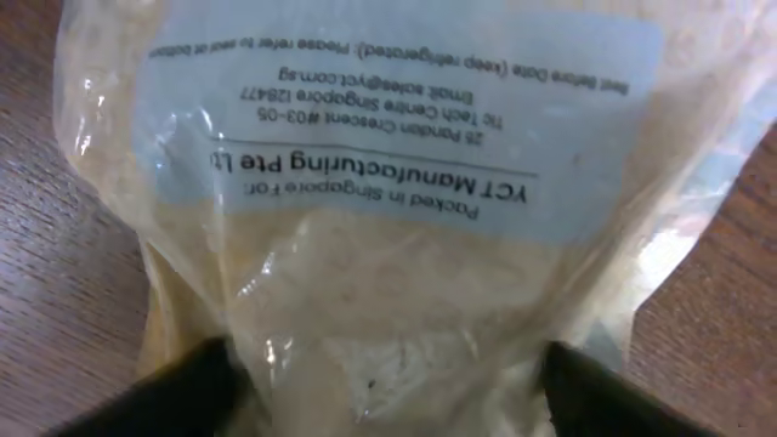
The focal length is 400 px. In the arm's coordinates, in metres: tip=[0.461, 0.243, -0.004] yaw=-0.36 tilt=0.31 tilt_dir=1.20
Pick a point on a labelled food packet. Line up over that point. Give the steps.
Labelled food packet: at (414, 180)
Where the gripper would land: (384, 361)
Gap right in the picture ≈ 0.006 m
Gap up in the picture ≈ 0.044 m
Picture right, in the arm's axes = (cos(yaw), sin(yaw)) = (cos(-0.36), sin(-0.36)) = (0.936, -0.352)
Picture up, in the arm's axes = (-sin(yaw), cos(yaw)) = (0.352, 0.936)
Move = gap right * picture right + gap up * picture up = 0.006 * (0.936, -0.352) + 0.044 * (0.352, 0.936) = (0.021, 0.039) m
Target = tip + move = (0.461, 0.243) + (0.021, 0.039) = (0.482, 0.282) m
Length of the move = sqrt(0.021^2 + 0.039^2) = 0.044 m
Lined up before moving (within 0.02 m)? 0.044 >= 0.02, so no
